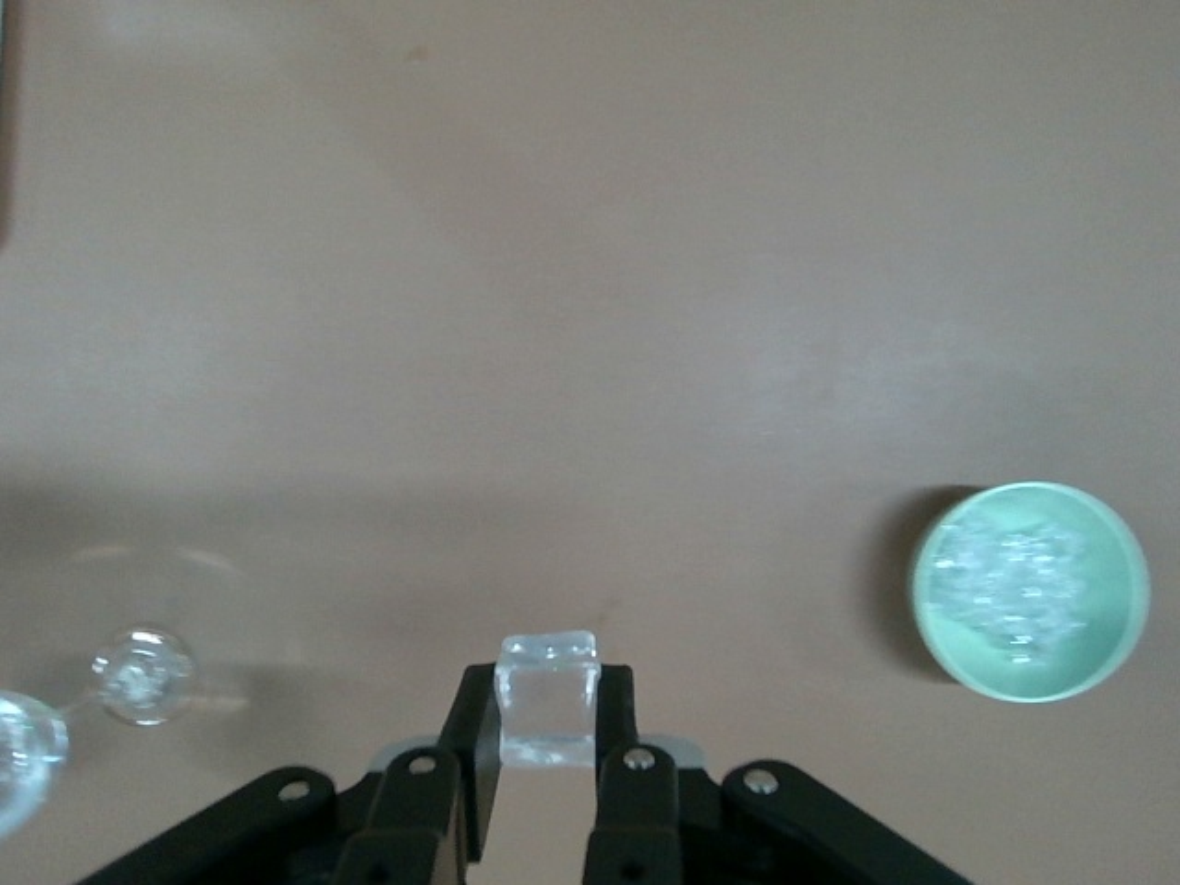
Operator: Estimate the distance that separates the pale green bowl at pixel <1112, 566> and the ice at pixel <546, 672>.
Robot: 44.4 centimetres.
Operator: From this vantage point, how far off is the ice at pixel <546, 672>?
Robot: 14.8 centimetres.
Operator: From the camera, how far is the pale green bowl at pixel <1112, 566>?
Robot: 44.0 centimetres.
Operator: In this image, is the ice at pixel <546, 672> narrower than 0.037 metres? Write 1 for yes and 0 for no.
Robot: 1
